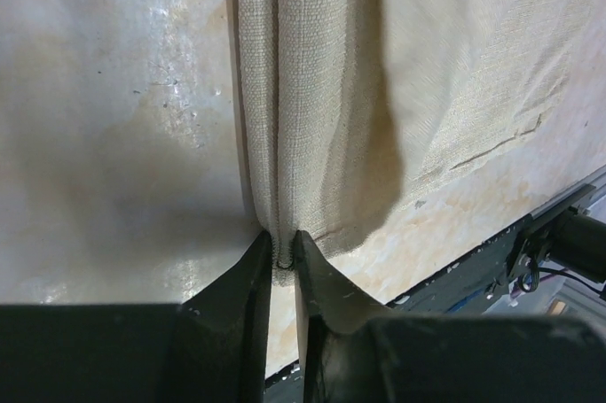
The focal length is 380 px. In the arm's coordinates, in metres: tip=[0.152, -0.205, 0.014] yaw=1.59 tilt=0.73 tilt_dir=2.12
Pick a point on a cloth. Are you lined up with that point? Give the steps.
Cloth: pixel (405, 71)
Going straight down, the gripper lands at: (273, 232)
Offset right in the image: about 0.076 m
Offset up in the image: about 0.053 m
Image right, in the arm's axes = (cos(yaw), sin(yaw)) = (cos(1.59), sin(1.59)) = (-0.019, 1.000)
Image up, in the arm's axes = (-sin(yaw), cos(yaw)) = (-1.000, -0.019)
Move = offset right * image right + offset up * image up = 0.076 * (-0.019, 1.000) + 0.053 * (-1.000, -0.019) = (-0.054, 0.075) m
Target = tip + move = (0.152, -0.205) + (-0.054, 0.075) = (0.098, -0.130) m
Length of the move = sqrt((-0.054)^2 + 0.075^2) = 0.092 m
Lined up (within 0.02 m)? 0.092 >= 0.02, so no
